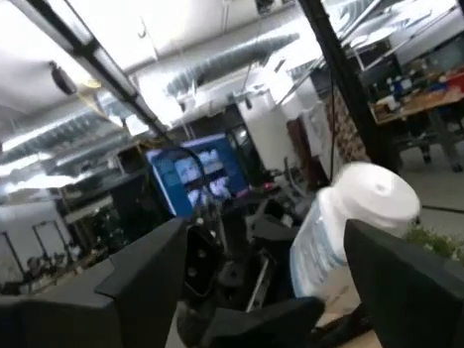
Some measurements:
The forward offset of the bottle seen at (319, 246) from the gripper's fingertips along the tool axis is 0.05 m.
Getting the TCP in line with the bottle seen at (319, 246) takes 0.03 m to the right and 0.03 m down.
